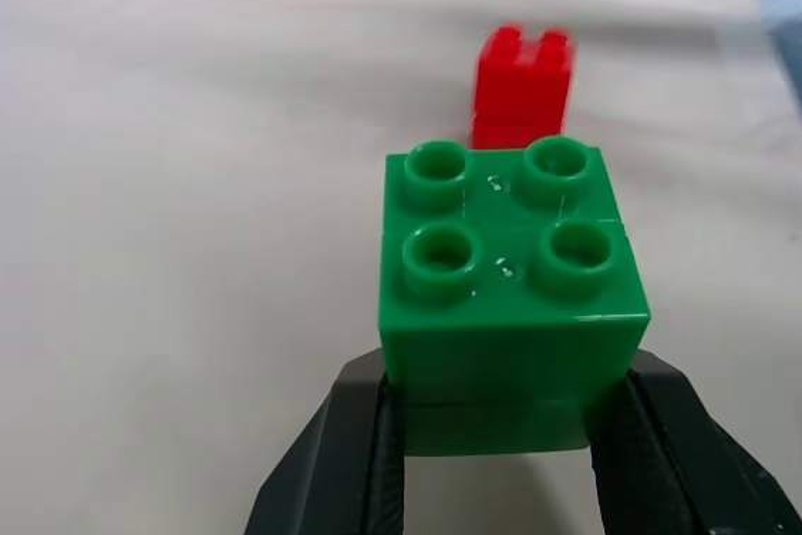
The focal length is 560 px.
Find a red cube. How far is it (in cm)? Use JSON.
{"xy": [521, 84], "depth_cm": 17.8}
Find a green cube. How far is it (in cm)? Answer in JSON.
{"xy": [505, 290], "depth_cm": 7.5}
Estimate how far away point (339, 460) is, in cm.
6.7
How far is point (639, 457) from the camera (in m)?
0.073
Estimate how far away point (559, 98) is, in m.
0.179
